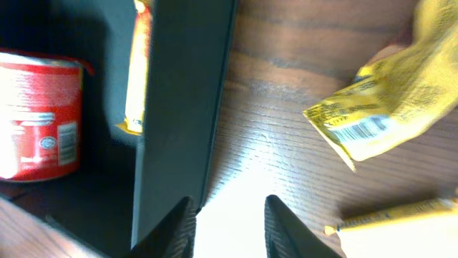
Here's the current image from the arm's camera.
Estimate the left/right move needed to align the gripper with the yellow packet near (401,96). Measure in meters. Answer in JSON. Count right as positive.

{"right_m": 0.078}

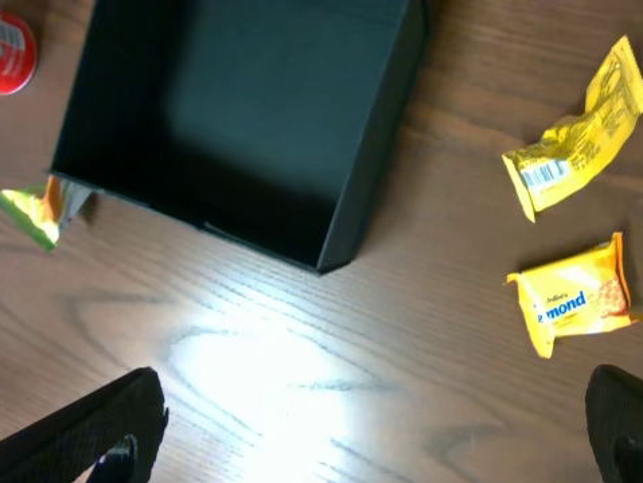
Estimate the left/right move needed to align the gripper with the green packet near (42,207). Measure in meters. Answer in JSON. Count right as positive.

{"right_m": -0.249}

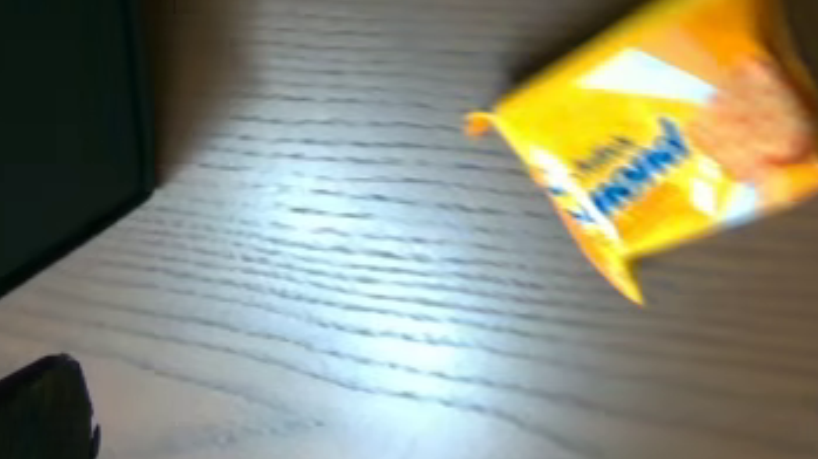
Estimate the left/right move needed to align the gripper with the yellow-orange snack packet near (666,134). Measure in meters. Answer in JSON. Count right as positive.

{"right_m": 0.046}

